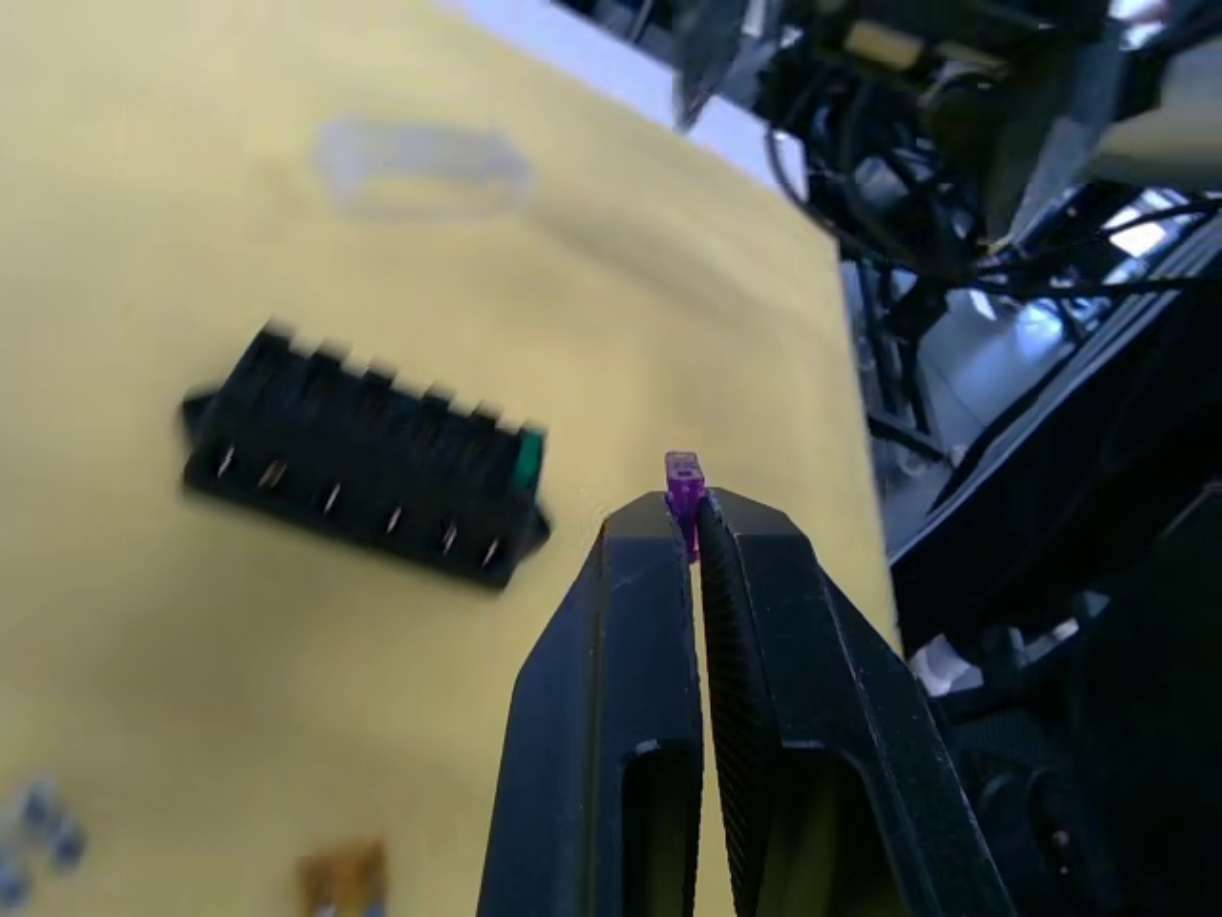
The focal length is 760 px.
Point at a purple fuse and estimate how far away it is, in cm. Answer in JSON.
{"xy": [684, 478], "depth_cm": 9.9}
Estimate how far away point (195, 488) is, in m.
0.20
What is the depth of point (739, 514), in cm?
8.5
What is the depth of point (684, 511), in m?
0.10
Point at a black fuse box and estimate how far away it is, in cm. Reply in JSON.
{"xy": [316, 444], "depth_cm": 19.9}
